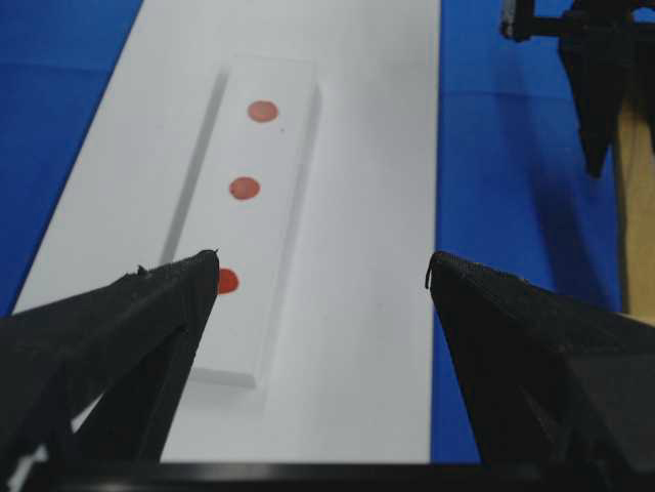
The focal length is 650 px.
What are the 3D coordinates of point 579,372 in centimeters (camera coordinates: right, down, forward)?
(3.6, 1.8, 8.9)

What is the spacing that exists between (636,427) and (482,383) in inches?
1.84

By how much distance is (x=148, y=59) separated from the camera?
455mm

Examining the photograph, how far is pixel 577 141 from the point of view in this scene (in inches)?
16.41

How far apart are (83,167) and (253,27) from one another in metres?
0.166

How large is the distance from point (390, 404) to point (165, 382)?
7.88 inches

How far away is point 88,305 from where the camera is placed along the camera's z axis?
0.116 metres

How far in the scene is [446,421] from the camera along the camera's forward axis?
312 mm

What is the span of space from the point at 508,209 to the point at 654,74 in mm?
105

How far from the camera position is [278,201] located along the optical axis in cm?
36.3

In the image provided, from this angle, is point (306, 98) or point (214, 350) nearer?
point (214, 350)

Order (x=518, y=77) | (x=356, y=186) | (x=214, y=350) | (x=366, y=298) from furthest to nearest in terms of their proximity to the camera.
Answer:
(x=518, y=77), (x=356, y=186), (x=366, y=298), (x=214, y=350)

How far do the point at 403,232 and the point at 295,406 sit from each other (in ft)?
0.393

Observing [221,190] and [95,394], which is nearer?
[95,394]

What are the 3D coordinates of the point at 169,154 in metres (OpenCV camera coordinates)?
(-0.092, -0.055, 0.406)

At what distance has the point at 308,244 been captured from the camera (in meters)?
0.369

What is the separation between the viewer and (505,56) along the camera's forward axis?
0.462 m

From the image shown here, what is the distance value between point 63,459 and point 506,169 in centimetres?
35.5

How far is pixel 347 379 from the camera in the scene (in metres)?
0.323

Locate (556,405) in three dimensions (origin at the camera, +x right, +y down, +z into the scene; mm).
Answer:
(34, 23, 92)

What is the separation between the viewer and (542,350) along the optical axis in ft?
0.317

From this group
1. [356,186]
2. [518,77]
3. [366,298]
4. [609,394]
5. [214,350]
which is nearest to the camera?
[609,394]

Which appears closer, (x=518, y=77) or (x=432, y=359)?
(x=432, y=359)
